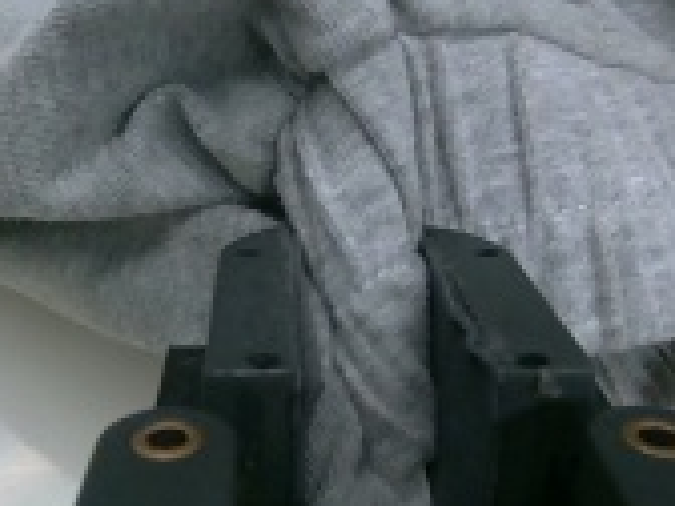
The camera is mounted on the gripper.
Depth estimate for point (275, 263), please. Around 10.4 centimetres.
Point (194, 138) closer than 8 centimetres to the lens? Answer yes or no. No.
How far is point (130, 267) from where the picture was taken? Around 13.0 centimetres.
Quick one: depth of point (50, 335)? Around 18.6 centimetres.
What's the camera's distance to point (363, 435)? Around 11.0 centimetres.
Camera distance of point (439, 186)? Around 12.9 centimetres.
